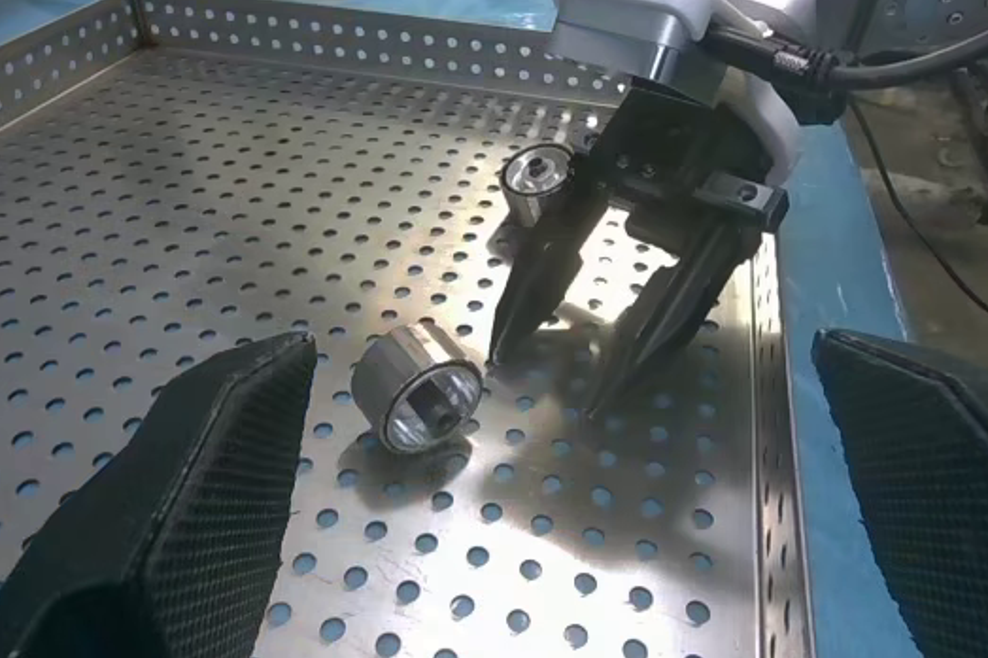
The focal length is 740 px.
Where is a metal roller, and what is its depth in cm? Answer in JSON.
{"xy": [414, 382], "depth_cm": 21.4}
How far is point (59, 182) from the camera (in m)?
0.34
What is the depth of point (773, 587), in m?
0.19
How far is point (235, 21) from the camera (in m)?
0.46
